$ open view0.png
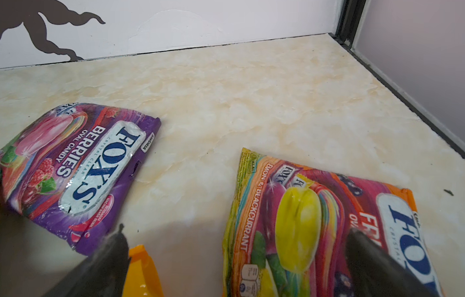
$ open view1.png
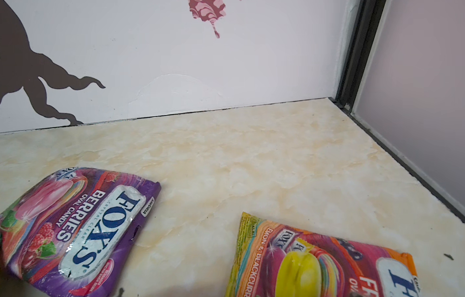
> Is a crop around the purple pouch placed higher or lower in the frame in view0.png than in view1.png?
higher
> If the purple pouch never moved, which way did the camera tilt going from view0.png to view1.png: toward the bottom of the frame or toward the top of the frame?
toward the top of the frame
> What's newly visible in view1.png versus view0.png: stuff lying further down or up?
up
